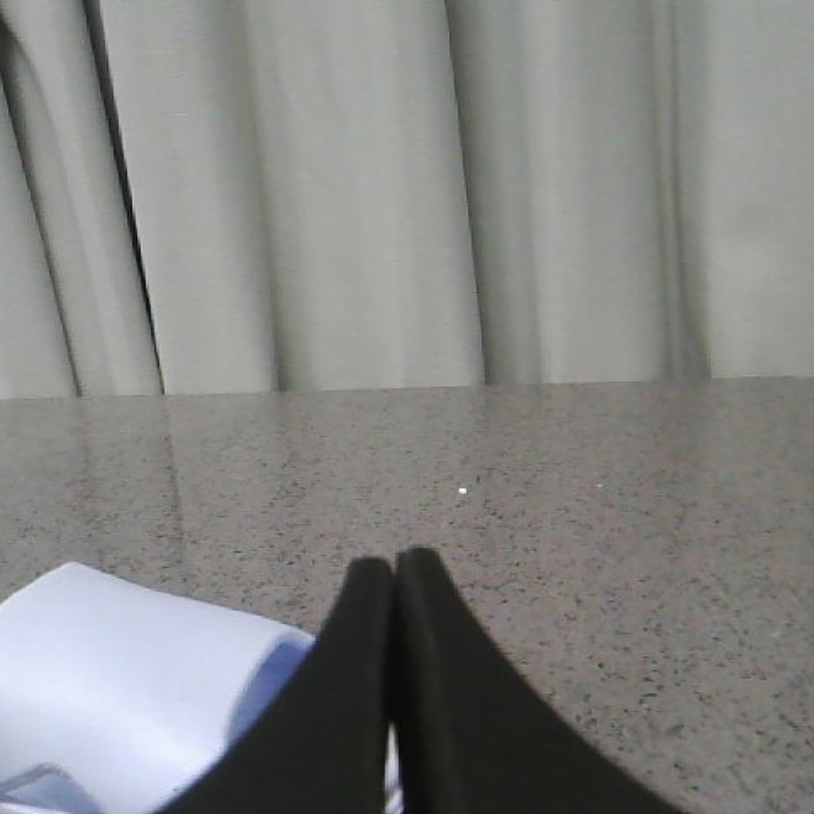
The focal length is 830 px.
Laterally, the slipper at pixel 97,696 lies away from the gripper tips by 7.7 centimeters to the left.
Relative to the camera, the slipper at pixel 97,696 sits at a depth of 21.7 centimeters.
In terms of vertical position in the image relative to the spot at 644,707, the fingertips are further up.
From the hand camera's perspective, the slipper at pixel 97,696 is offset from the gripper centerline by 8.0 centimeters down.
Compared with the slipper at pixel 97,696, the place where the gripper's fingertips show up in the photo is higher.
